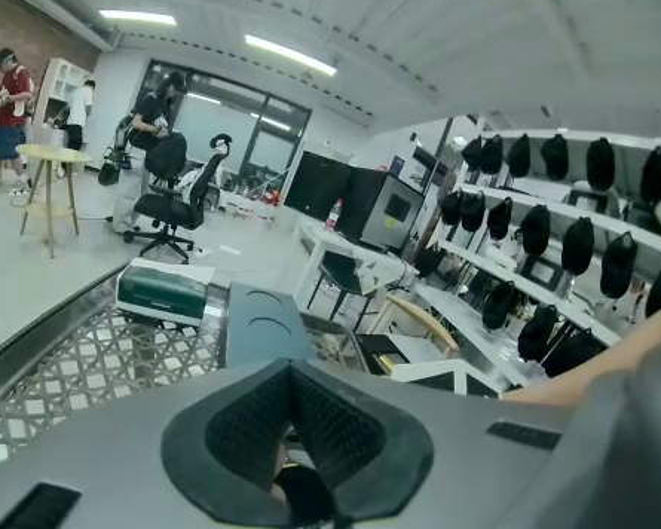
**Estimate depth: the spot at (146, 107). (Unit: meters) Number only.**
1.24

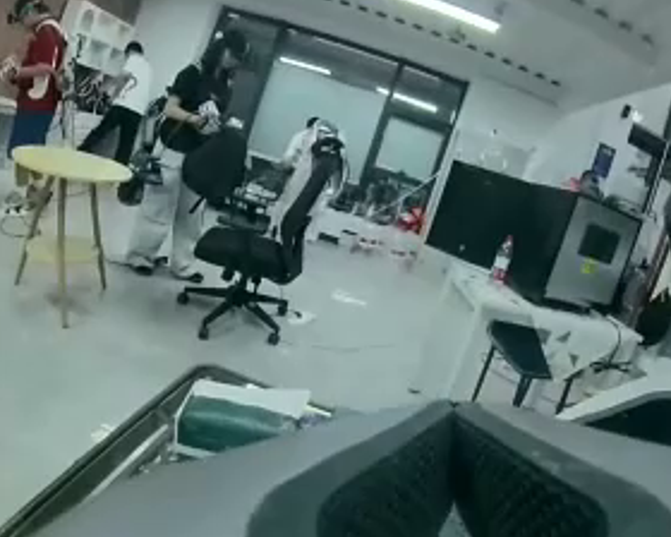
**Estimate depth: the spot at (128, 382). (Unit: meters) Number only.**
1.48

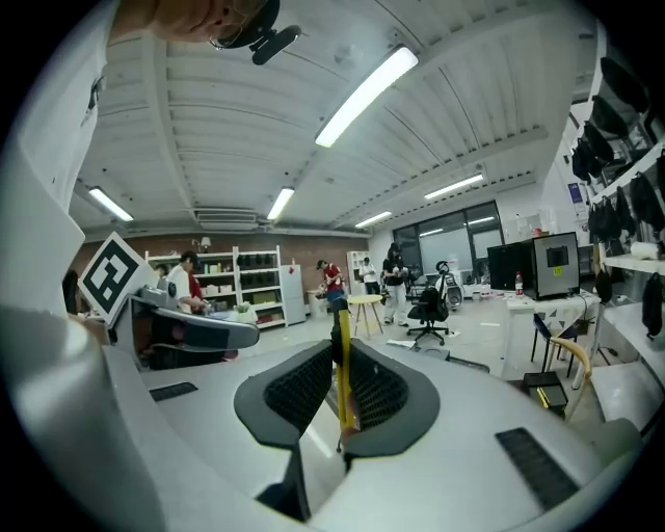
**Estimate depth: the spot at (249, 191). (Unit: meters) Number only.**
2.65

